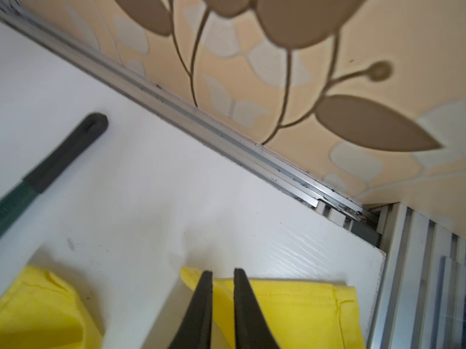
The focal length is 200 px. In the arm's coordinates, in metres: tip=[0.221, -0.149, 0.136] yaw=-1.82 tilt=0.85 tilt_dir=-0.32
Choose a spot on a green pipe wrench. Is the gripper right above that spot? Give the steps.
Green pipe wrench: pixel (90, 127)
Going straight down, the gripper lands at: (211, 266)
Offset right in the image ≈ -0.150 m
Offset up in the image ≈ 0.147 m
Image right, in the arm's axes = (cos(yaw), sin(yaw)) = (cos(-1.82), sin(-1.82)) = (-0.247, -0.969)
Image up, in the arm's axes = (-sin(yaw), cos(yaw)) = (0.969, -0.247)
Move = offset right · image right + offset up · image up = -0.150 · (-0.247, -0.969) + 0.147 · (0.969, -0.247) = (0.179, 0.109) m
New position = tip + move = (0.221, -0.149) + (0.179, 0.109) = (0.400, -0.040) m
Length of the move = √(0.179² + 0.109²) = 0.210 m
Lined up (within 0.02 m)? 0.210 ≥ 0.02, so no
